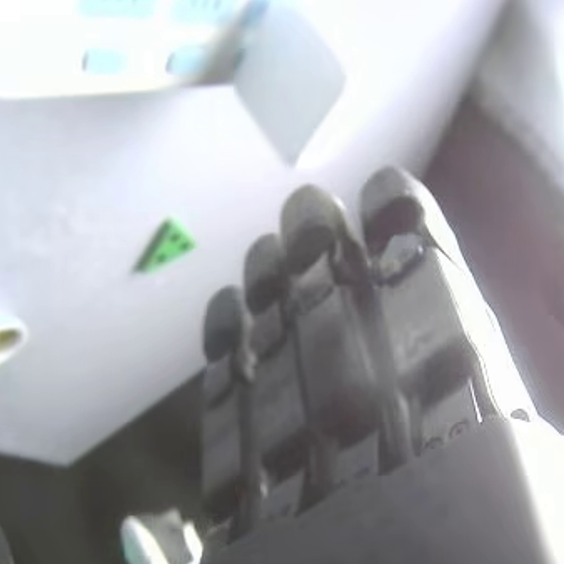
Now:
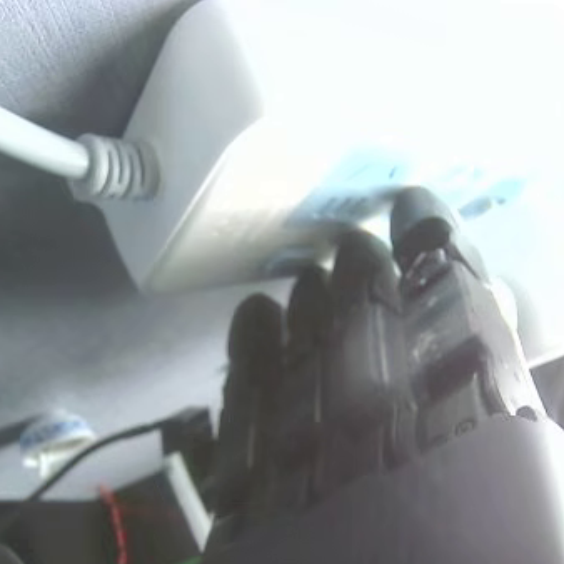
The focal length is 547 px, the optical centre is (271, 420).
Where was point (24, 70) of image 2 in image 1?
out of view
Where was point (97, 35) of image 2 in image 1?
out of view
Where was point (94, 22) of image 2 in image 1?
out of view
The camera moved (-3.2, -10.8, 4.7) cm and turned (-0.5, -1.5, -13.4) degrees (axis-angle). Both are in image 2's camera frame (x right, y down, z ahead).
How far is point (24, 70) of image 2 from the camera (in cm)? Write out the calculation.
Same point in image 1: out of view, so can't triangulate
Depth by eye: about 10.7 cm
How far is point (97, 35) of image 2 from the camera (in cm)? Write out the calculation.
Same point in image 1: out of view, so can't triangulate
Depth by eye: about 10.8 cm
